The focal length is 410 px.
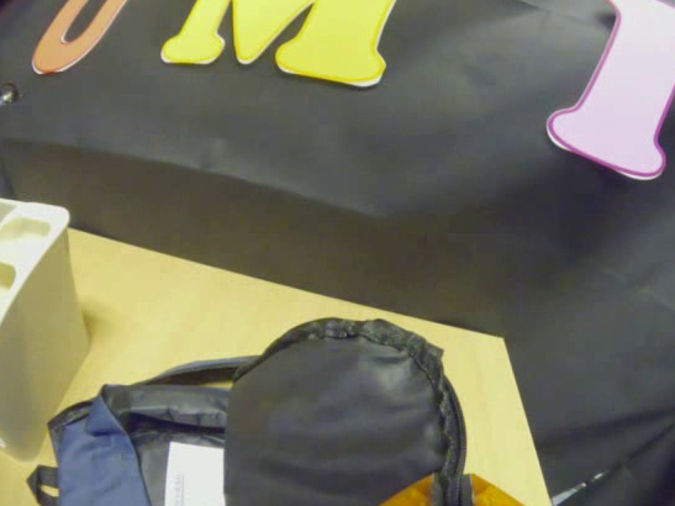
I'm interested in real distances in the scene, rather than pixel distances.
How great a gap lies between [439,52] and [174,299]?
530 mm

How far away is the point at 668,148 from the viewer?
0.398 meters

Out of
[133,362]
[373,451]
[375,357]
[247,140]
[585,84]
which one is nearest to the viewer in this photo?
[373,451]

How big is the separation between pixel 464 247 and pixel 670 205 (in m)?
0.312

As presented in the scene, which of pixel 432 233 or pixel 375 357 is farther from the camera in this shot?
pixel 432 233

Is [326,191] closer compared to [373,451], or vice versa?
[373,451]

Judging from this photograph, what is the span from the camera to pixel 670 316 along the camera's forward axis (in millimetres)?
486

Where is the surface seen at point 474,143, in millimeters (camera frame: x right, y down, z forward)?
(161, -163, 480)

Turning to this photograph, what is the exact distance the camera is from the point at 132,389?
372 mm

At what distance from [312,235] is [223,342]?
0.699 feet

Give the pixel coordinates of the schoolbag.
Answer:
(104, 500)

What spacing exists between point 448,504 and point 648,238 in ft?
1.823

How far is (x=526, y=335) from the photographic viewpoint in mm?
612

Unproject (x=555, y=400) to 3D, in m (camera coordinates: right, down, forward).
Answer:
(0.400, 0.301, 0.626)

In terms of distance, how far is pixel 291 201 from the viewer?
58.0 cm

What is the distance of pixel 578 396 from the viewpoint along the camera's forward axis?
604mm

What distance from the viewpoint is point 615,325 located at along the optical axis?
53.1cm

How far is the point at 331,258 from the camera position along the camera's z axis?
620 mm
